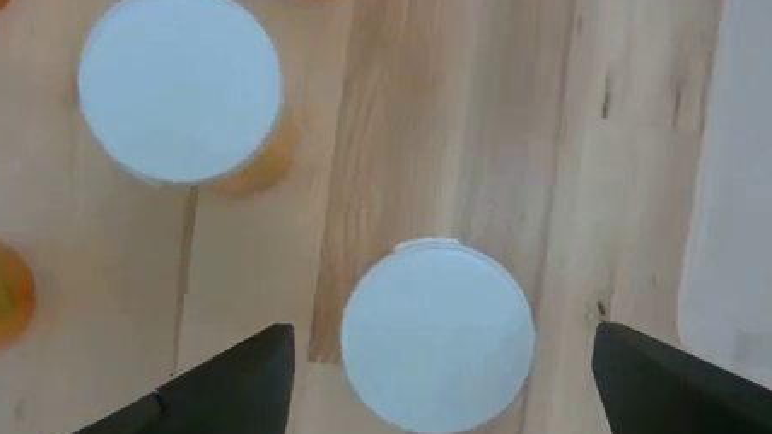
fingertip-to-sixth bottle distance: 17 mm
